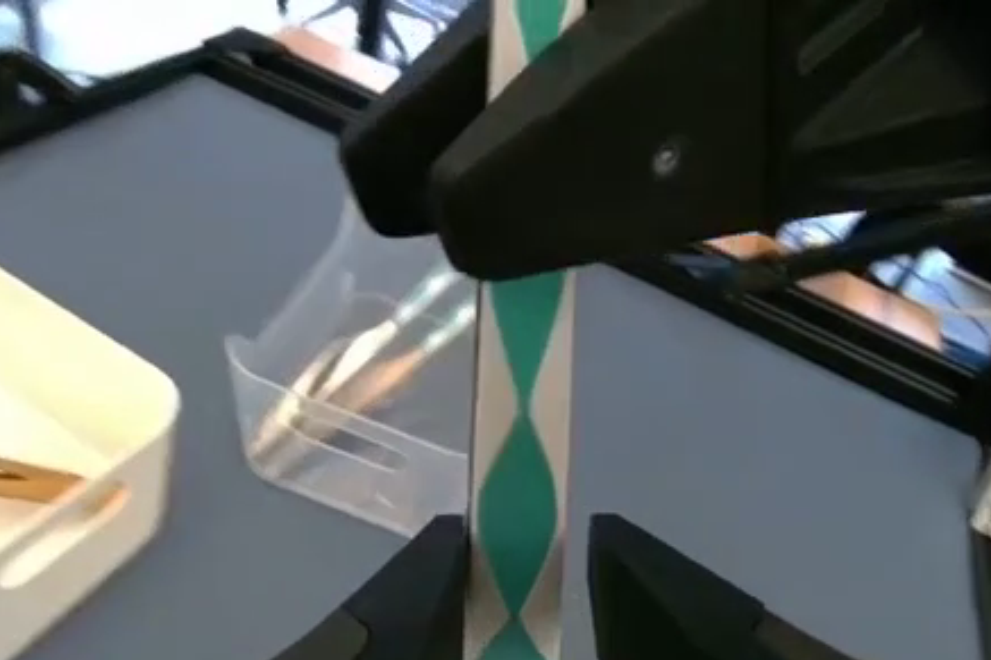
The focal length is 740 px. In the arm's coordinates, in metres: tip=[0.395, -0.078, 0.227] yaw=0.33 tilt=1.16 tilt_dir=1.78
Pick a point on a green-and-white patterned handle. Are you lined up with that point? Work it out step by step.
Green-and-white patterned handle: pixel (515, 454)
Going straight down, the gripper lands at: (523, 544)
Gap right in the image ≈ -0.007 m
Gap up in the image ≈ 0.001 m
Image right, in the arm's axes = (cos(yaw), sin(yaw)) = (cos(0.33), sin(0.33)) = (0.946, 0.324)
Image up, in the arm's axes = (-sin(yaw), cos(yaw)) = (-0.324, 0.946)
Move = gap right × image right + gap up × image up = -0.007 × (0.946, 0.324) + 0.001 × (-0.324, 0.946) = (-0.007, -0.001) m
Target = tip + move = (0.395, -0.078) + (-0.007, -0.001) = (0.388, -0.079) m
Distance to move = √((-0.007)² + (-0.001)²) = 0.007 m
Lined up (within 0.02 m)? 0.007 < 0.02, so yes
